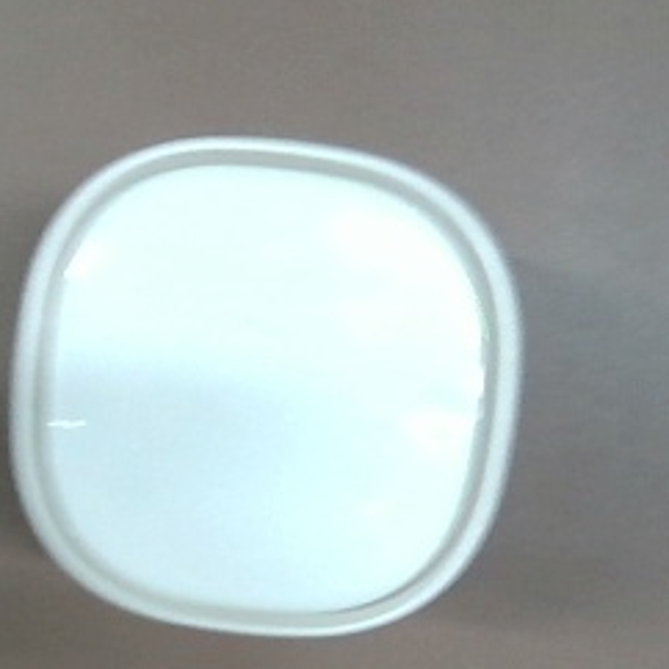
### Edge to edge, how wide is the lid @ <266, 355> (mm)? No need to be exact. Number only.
127

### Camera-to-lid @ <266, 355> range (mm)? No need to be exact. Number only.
274

